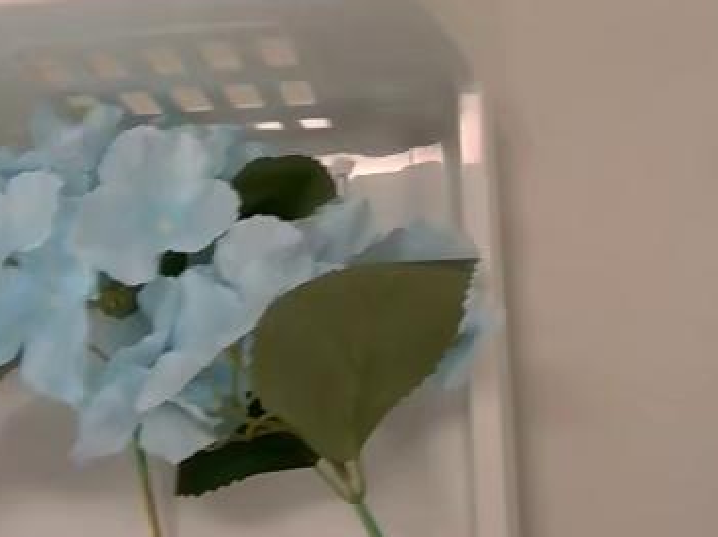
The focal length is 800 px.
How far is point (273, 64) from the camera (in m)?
0.35
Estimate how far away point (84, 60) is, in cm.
33.4
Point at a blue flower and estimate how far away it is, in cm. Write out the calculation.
Location: (147, 194)
Edges: (71, 245), (214, 160)
Apparent span = √((214 - 71)² + (245 - 160)²) = 166 px
True span ≈ 5.8 cm
Depth = focal length · true span / apparent span = 800 · 5.8 / 166 = 28.0 cm
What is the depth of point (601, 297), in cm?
37.8
